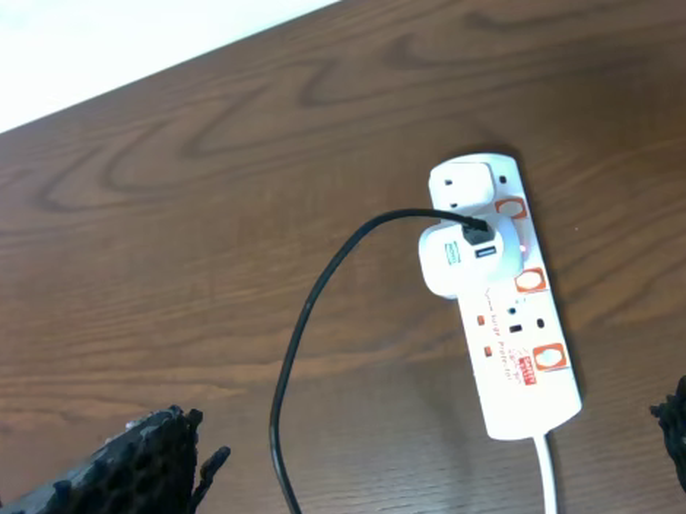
Prompt: If I'm looking through this camera, how far away is the socket at column 513, row 329, in millimeters? A rough figure will do. Reply in plain English.
Response: Roughly 330 mm.

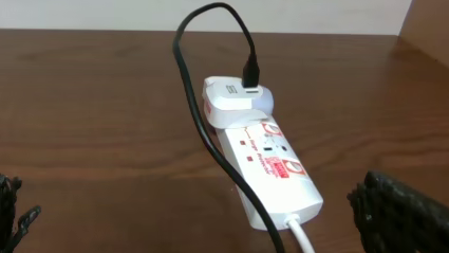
Prompt: If I'm looking through this camera, how far away is the white adapter at column 234, row 100, in millimeters? A rough figure will do. Reply in plain English.
Response: Roughly 350 mm.

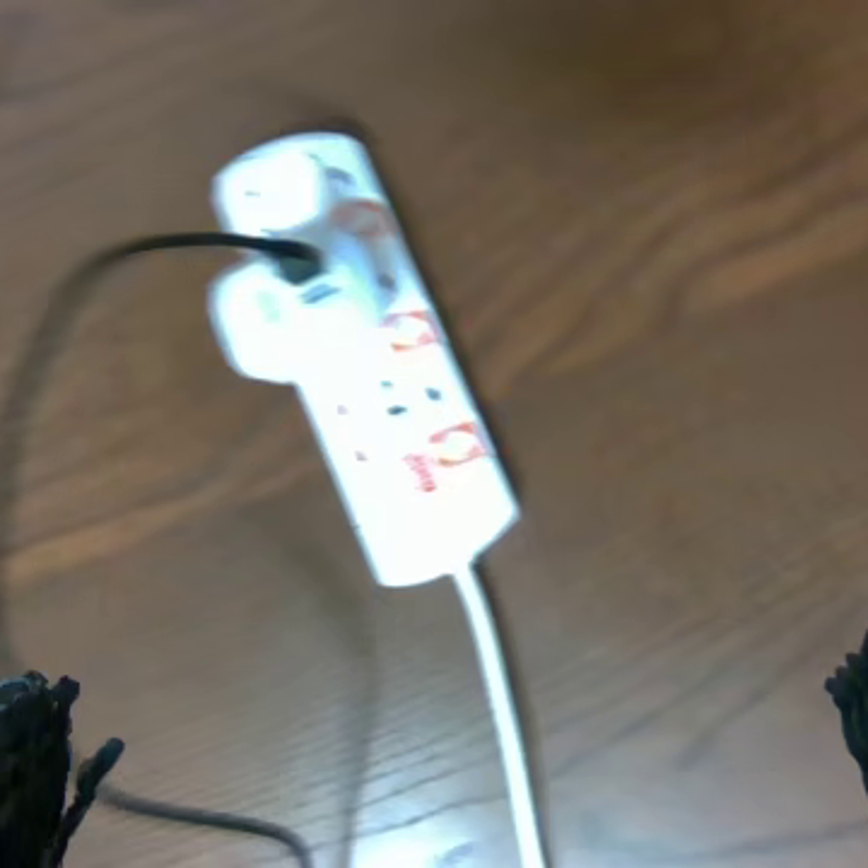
Prompt: If I'm looking through this camera, how far away is the black plug at column 278, row 249, in millimeters? A rough figure will do. Reply in plain English.
Response: Roughly 314 mm.

